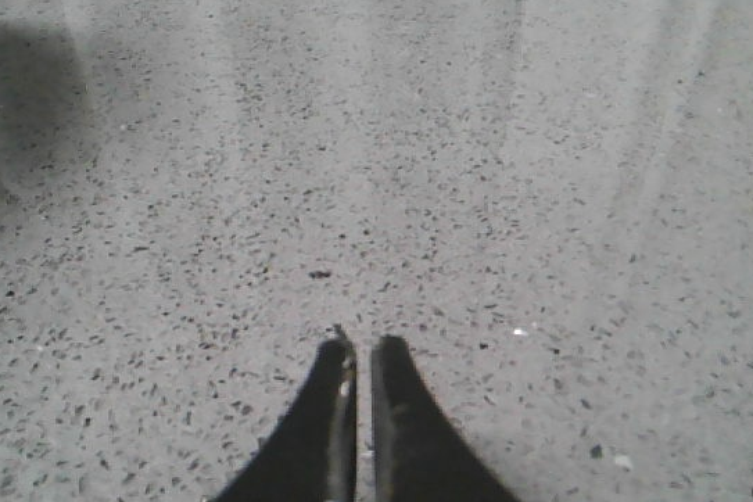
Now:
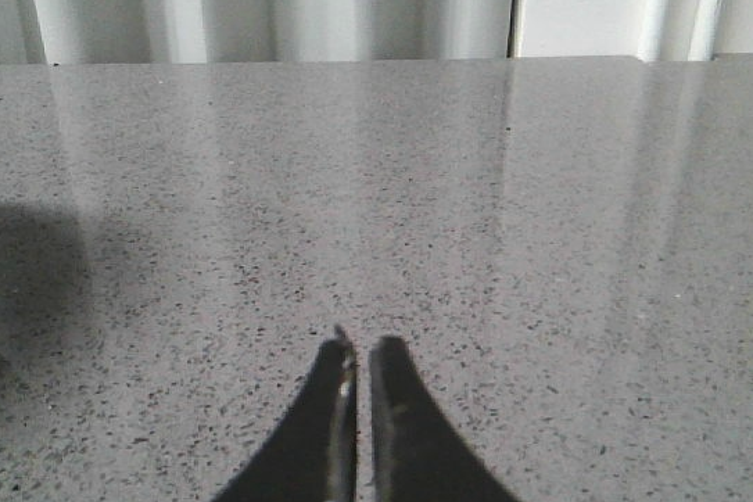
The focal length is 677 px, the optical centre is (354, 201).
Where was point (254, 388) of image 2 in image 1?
[260, 201]
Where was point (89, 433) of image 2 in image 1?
[85, 242]
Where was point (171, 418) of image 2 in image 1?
[172, 228]
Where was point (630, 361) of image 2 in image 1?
[664, 173]
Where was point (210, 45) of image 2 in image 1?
out of view
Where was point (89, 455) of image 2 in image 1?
[86, 263]
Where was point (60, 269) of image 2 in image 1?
[48, 86]
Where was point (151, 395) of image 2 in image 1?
[151, 207]
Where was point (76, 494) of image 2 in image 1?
[74, 299]
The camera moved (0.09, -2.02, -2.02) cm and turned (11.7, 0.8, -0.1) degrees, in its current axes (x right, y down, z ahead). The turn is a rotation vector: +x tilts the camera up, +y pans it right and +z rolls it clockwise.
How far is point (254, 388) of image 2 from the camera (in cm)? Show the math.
In image 1: (260, 201)
Lens distortion: small
Corrected for the turn = (260, 201) rotated by (-11.7, -0.8, 0.1) degrees = (248, 341)
Shift in y = 341 - 388 = -47 px
Pixels from centre = 341 - 201 = 140 px
Depth = (focal length * move down - pixels from centre * move ahead) / shift = (677 * (-2.02) - 140 * (-2.02)) / (-47) = (-1367.54 - (-282.8)) / (-47) = -1084.74 / (-47) = 23.1 cm
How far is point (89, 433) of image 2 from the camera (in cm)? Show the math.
In image 1: (85, 242)
Lens distortion: small
Corrected for the turn = (85, 242) rotated by (-11.7, -0.8, 0.1) degrees = (64, 385)
Shift in y = 385 - 433 = -48 px
Pixels from centre = 385 - 201 = 184 px
Depth = (focal length * move down - pixels from centre * move ahead) / shift = (677 * (-2.02) - 184 * (-2.02)) / (-48) = (-1367.54 - (-371.68)) / (-48) = -995.86 / (-48) = 20.7 cm
